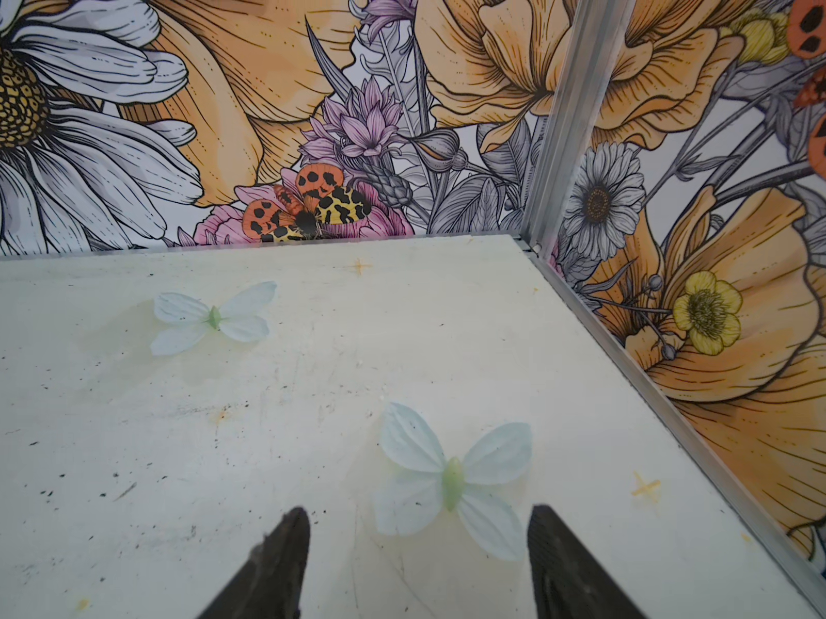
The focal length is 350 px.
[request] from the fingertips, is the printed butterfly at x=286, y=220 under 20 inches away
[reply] Yes.
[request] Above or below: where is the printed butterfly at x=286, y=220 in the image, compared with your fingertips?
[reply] Above.
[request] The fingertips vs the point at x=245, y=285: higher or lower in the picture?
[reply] Lower.
